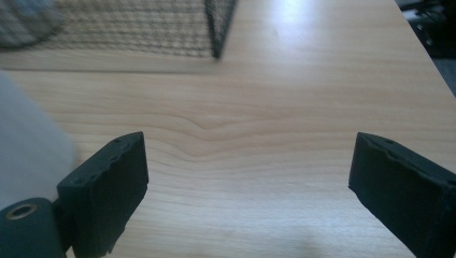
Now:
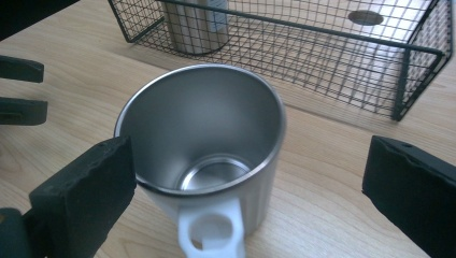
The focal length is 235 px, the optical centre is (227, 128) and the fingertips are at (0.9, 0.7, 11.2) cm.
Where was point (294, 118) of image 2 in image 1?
[126, 82]
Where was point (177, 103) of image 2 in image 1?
out of view
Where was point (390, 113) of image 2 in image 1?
[211, 53]
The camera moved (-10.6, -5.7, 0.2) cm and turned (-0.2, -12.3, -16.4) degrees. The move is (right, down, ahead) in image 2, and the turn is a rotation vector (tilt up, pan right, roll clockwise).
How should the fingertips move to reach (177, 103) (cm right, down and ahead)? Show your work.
In image 1: out of view, so can't triangulate
Estimated depth: about 15.5 cm
Right of the camera = (x - centre x) * depth / focal length = (177 - 227) * 15.5 / 235 = -3.3 cm
Down from the camera = (y - centre y) * depth / focal length = (103 - 128) * 15.5 / 235 = -1.6 cm
From the fingertips = (right, down, depth) - fingertips = (-3.3, -1.6, 15.5) - (0.9, 0.7, 11.2) = (-4.2, -2.3, 4.3) cm
Would closing now pinch that exact spot? no
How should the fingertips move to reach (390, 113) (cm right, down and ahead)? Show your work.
In image 1: (211, 53)
Lens distortion: small
Corrected for the turn = (211, 53) rotated by (0.2, 12.3, 16.4) degrees = (284, 57)
Disparity in x = 284 - 390 = -106 px
Pixels from centre = 284 - 227 = 57 px
Depth = (focal length * move right - pixels from centre * move ahead) / disparity = (235 * (-10.6) - 57 * 0.2) / (-106) = (-2491 - 11.4) / (-106) = -2502.4 / (-106) = 23.6 cm
Right of the camera: about 16.6 cm
Down from the camera: about -1.6 cm
From the fingertips = (right, down, depth) - fingertips = (16.6, -1.6, 23.6) - (0.9, 0.7, 11.2) = (15.7, -2.3, 12.4) cm
Would closing now pinch that exact spot? no
